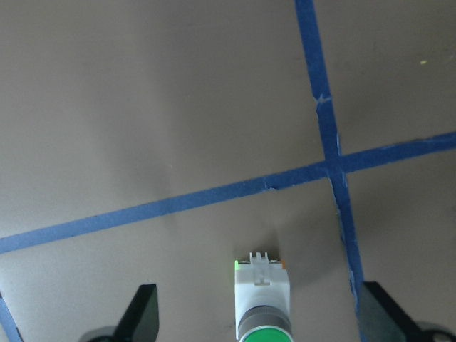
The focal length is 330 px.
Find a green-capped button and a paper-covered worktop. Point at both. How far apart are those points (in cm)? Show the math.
Green-capped button: pixel (261, 303), depth ≈ 17.0 cm
Paper-covered worktop: pixel (142, 107), depth ≈ 19.0 cm
Gap across the image ≈ 12.5 cm
Depth gap = 19.0 − 17.0 = 2.0 cm
Total distance = √(gap across the image² + depth gap²) = √(12.5² + 2.0²) = 12.7 cm
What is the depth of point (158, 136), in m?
0.194
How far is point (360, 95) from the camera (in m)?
0.186
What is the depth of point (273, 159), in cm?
19.5
